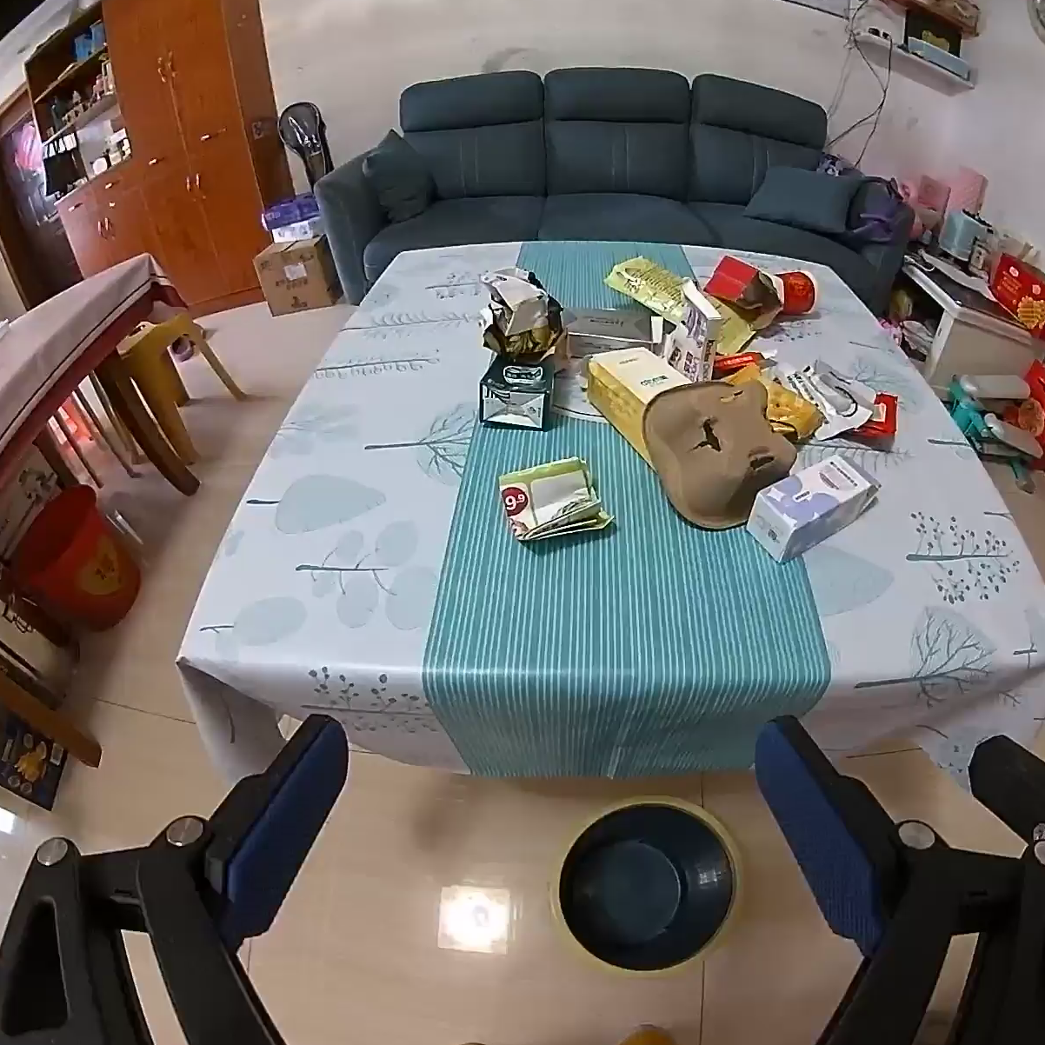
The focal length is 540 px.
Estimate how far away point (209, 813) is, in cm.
83.3
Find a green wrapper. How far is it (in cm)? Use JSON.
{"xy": [556, 509], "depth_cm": 32.9}
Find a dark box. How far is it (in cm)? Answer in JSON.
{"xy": [517, 396], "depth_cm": 37.6}
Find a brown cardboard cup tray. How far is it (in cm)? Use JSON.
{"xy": [722, 457], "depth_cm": 30.1}
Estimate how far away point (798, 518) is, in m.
0.29
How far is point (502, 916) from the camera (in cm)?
73.9
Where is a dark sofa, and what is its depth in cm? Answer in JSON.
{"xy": [609, 162], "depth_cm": 163.2}
